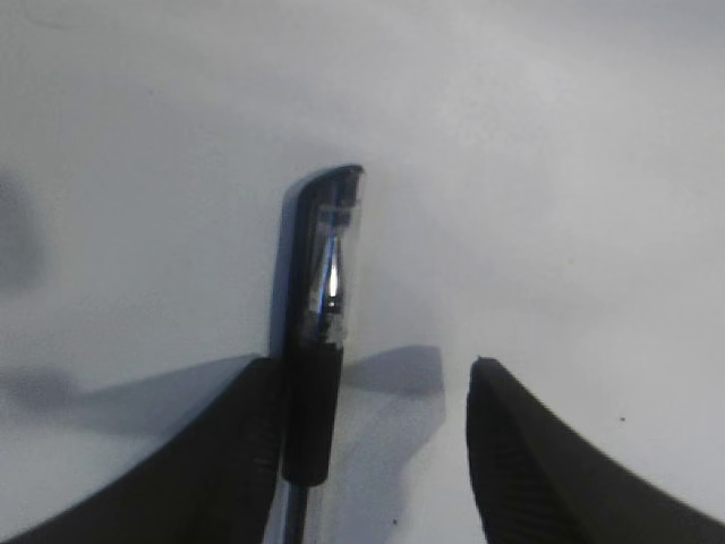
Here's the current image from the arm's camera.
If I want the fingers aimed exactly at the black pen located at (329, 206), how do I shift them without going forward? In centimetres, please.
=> 0.9 centimetres to the left and 4.2 centimetres up.
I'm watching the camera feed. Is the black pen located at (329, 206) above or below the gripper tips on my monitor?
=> Above.
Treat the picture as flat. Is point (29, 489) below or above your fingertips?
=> Below.
